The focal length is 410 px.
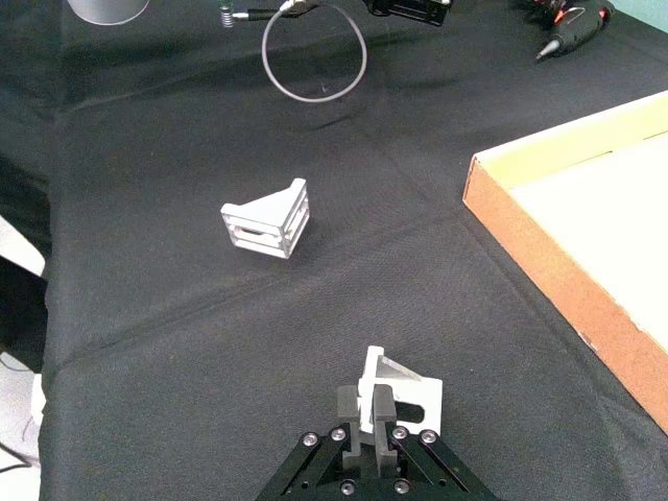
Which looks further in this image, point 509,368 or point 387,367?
point 509,368

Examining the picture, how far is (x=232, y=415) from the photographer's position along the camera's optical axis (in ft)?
0.672

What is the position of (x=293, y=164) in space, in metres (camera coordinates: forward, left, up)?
(0.320, 0.031, 0.068)

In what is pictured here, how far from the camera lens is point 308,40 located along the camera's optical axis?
17.27 inches

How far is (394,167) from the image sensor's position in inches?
12.34

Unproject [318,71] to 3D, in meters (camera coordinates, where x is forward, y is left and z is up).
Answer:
(0.401, 0.014, 0.176)

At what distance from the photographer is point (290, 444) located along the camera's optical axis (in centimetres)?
19.5

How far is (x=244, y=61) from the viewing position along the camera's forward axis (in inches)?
16.54

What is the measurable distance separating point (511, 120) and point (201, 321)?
0.962ft

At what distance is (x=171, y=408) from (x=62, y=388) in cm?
6.4

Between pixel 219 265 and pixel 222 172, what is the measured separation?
0.090 meters

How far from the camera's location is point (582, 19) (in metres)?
0.402

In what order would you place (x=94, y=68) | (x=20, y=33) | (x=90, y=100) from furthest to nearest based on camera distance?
(x=20, y=33) > (x=94, y=68) > (x=90, y=100)

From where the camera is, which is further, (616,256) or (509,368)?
(616,256)

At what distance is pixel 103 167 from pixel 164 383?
0.201 metres

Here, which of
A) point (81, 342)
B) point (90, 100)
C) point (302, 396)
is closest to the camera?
point (302, 396)

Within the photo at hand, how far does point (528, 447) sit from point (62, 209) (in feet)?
1.105

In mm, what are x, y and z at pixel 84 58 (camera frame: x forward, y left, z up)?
(436, 267, 206)

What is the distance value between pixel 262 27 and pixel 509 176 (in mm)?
338

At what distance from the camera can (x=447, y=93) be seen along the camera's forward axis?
372mm

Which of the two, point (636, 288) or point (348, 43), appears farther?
point (348, 43)

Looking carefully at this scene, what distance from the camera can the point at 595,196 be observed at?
0.938 ft

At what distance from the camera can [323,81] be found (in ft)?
1.277
